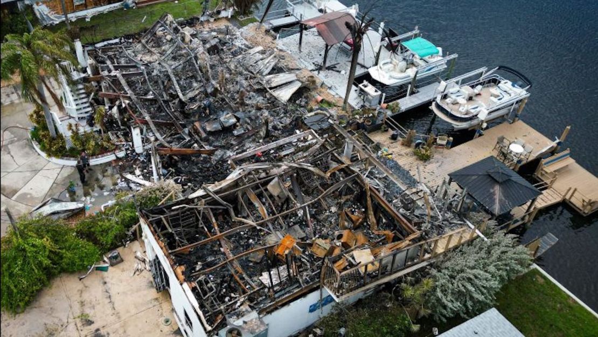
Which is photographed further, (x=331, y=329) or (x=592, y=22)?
(x=592, y=22)

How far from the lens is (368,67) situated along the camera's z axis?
35000 mm

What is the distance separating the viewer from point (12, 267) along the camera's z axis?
67.0 feet

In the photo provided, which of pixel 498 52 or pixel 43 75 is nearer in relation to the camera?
pixel 43 75

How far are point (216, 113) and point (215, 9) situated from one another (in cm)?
1284

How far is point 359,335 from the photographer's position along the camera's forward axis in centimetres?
1927

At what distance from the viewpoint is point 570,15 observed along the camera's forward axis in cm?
4269

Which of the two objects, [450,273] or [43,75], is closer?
[450,273]

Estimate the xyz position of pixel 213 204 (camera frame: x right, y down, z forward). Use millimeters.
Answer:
(-3565, 1497, 21812)

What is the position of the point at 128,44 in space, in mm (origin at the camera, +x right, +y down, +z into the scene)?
(-11076, -8049, 34156)

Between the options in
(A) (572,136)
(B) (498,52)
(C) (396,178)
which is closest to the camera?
(C) (396,178)

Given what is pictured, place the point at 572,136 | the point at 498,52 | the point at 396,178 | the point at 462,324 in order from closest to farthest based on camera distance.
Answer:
the point at 462,324 → the point at 396,178 → the point at 572,136 → the point at 498,52

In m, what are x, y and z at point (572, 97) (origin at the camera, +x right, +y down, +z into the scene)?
(18.28, -4.72, 35.16)

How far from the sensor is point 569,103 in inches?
1367

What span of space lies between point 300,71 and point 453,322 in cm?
1879

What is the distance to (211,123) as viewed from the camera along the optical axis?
1097 inches

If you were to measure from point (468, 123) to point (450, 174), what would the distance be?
619 cm

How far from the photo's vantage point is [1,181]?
2514cm

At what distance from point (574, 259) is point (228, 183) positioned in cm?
1737

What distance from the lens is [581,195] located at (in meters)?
27.8

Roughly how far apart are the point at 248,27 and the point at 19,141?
1742 cm

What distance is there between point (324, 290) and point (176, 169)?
419 inches

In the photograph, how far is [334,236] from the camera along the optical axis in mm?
22000
